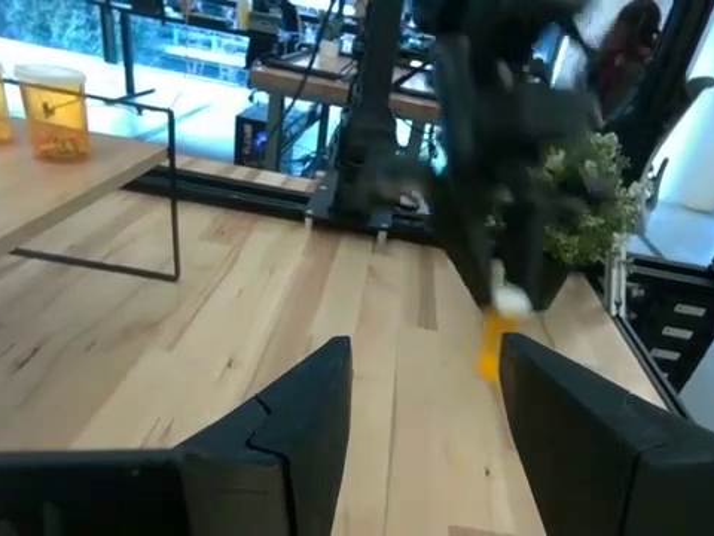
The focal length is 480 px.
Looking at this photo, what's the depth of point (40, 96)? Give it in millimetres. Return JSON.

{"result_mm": 362}

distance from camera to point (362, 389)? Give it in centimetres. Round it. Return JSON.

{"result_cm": 43}

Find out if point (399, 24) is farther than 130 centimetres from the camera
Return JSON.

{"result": false}

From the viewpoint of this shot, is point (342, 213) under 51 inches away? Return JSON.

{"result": true}

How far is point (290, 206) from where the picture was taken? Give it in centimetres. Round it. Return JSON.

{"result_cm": 72}

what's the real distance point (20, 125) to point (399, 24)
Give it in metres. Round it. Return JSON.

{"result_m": 0.42}

